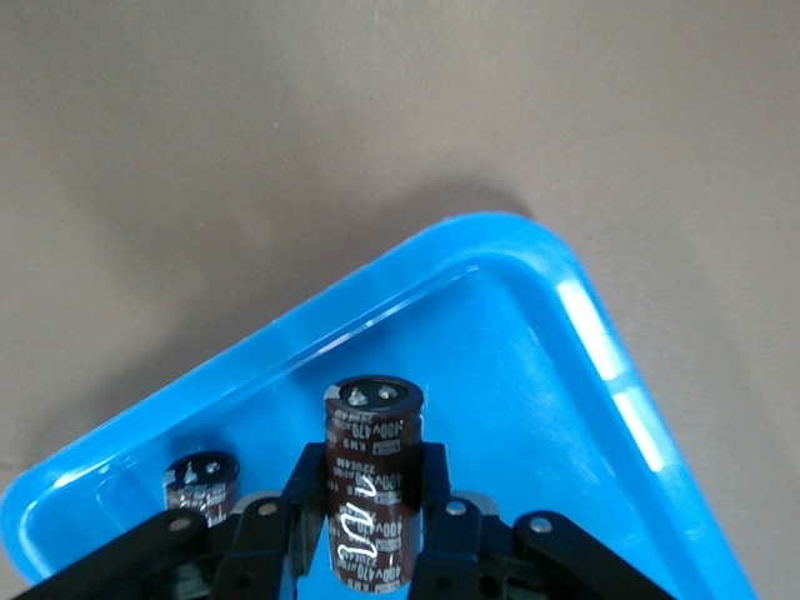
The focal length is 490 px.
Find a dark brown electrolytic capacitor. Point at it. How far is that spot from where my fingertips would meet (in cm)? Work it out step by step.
Where the fingertips would meet: pixel (373, 488), depth ≈ 16.4 cm
Dark brown electrolytic capacitor: pixel (201, 481), depth ≈ 19.6 cm
Forward = object depth − fingertip depth = 19.6 − 16.4 = 3.2 cm
Right of the fingertips ≈ -7.2 cm
Down from the fingertips ≈ 1.0 cm
Total distance = √(forward² + right² + down²) = √(3.2² + (-7.2)² + 1.0²) = 7.9 cm
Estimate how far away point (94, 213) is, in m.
0.195
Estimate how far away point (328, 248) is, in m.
0.193
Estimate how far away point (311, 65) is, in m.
0.175
